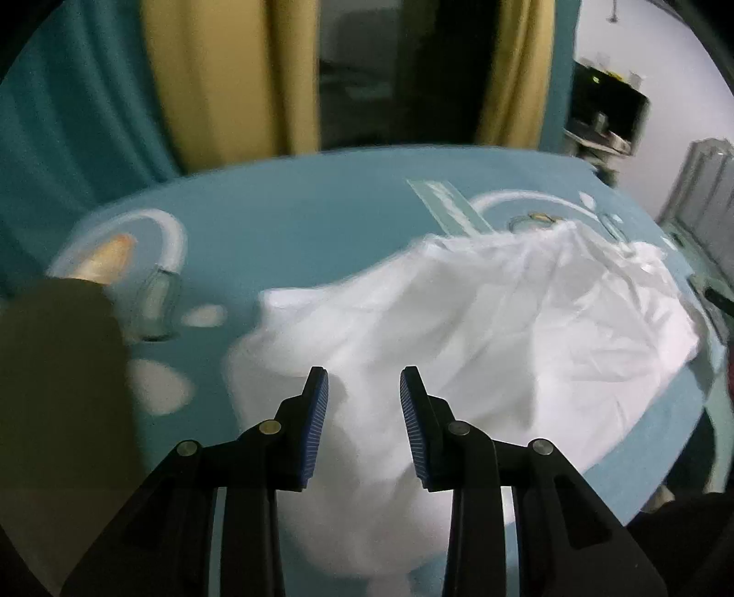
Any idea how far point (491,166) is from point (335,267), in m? About 0.332 m.
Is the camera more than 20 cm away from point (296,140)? Yep.
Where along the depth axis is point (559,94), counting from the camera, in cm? About 67.7 cm.
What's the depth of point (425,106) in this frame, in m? About 0.953 m.
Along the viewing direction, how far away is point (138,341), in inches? About 7.1 in.
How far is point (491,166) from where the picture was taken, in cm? About 39.0 cm.
